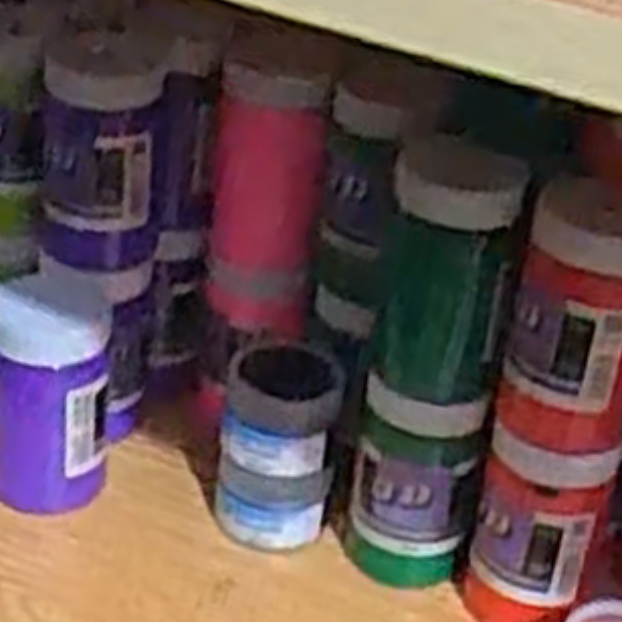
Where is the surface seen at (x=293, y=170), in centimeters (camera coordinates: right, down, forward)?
(-0.9, -7.4, 76.9)

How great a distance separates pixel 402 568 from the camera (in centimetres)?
75.4

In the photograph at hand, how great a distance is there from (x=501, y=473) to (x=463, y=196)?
13.2 centimetres

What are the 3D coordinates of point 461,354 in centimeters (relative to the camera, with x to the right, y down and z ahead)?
(7.3, 2.1, 71.1)

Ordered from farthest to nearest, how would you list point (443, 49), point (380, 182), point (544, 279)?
point (380, 182) → point (544, 279) → point (443, 49)

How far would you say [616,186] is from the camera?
658mm

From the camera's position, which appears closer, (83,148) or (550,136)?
(550,136)

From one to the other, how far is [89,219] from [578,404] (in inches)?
11.07

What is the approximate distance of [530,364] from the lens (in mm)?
673

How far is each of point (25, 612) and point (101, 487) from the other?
9.5 cm

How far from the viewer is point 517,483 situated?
695 mm

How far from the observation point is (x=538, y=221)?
2.120ft

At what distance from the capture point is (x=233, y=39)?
0.758 meters

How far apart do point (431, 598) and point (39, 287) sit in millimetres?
258

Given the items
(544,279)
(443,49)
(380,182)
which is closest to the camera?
(443,49)

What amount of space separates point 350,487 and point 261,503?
54 mm

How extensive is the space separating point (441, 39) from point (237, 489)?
41.3 centimetres

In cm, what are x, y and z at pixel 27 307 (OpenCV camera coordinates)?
(-14.4, -0.2, 74.8)

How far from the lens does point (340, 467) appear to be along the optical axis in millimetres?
743

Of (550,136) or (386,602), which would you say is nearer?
(550,136)

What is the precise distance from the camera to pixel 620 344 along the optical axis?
0.646 metres

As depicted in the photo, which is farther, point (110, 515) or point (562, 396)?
point (110, 515)

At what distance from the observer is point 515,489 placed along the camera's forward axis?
2.288ft
